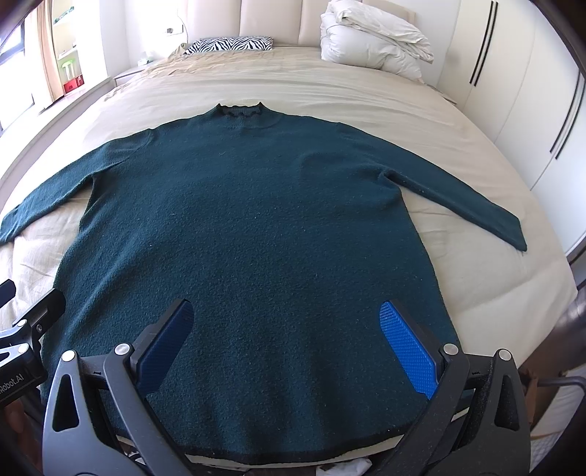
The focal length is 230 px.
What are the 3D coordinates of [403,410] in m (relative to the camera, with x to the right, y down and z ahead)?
(0.106, 0.159, 0.143)

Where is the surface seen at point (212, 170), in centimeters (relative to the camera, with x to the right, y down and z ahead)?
(-10.6, -9.4, 29.6)

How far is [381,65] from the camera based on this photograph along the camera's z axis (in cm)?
92.7

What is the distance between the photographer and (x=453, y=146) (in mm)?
475

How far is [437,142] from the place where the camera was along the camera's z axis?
1.524 feet

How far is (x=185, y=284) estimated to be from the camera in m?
0.20

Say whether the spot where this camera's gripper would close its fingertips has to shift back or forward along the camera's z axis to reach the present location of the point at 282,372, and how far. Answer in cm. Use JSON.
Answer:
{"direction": "forward", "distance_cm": 3.5}

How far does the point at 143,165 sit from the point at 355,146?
14.14 inches

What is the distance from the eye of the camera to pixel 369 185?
0.31 m

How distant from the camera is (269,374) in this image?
0.16m

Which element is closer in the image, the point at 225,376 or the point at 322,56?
the point at 225,376

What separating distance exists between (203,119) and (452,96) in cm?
221.2

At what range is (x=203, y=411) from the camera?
0.442ft

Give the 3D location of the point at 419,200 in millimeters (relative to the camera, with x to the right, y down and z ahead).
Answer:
(208, -59, 316)

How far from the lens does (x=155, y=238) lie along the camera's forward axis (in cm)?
22.2

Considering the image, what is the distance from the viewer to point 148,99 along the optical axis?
1.629 ft

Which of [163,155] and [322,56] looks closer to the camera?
[163,155]

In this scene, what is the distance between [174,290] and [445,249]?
1.105 ft

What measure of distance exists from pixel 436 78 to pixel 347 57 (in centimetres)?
143.1

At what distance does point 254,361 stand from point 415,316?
0.546 feet

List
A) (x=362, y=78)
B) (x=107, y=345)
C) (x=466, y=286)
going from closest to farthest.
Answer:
(x=107, y=345)
(x=466, y=286)
(x=362, y=78)

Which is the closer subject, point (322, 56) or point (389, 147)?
point (389, 147)

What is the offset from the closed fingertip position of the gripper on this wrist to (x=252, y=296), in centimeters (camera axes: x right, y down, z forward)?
(-3.3, 1.7, 7.3)

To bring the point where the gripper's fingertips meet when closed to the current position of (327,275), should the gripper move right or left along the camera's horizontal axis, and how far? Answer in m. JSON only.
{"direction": "right", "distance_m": 0.038}

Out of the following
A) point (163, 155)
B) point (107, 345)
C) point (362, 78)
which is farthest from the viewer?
point (362, 78)

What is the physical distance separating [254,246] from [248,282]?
0.134ft

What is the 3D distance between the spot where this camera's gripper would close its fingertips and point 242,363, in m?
0.09
